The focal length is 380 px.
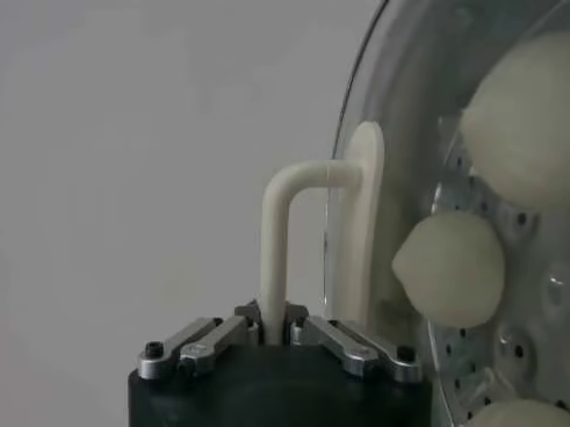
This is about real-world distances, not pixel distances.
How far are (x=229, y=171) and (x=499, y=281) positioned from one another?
1.273 ft

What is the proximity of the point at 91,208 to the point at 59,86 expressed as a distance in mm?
176

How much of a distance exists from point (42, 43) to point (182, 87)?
0.20m

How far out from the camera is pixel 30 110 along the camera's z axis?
0.50 m

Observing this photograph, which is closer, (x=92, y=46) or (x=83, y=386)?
(x=92, y=46)

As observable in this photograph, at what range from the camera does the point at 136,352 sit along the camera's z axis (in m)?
0.56

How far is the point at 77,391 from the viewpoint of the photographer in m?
0.56

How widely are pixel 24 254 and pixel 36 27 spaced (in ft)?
1.05

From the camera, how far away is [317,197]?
55.8cm

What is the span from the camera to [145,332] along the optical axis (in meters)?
0.56

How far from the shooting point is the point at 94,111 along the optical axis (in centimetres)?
52.5

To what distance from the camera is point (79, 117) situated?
0.52m

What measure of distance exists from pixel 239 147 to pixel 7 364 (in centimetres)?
47.9

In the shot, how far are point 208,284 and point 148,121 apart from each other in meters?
0.25

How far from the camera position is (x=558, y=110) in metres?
0.16

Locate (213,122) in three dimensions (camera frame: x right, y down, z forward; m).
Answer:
(-0.104, -0.130, 0.541)

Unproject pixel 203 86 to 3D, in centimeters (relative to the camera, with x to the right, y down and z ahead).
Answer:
(-11.6, -18.0, 53.3)

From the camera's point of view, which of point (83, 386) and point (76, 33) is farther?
point (83, 386)

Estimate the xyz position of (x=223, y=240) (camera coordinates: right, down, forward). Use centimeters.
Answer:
(-9.1, 4.0, 55.4)

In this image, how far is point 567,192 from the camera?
0.576 feet
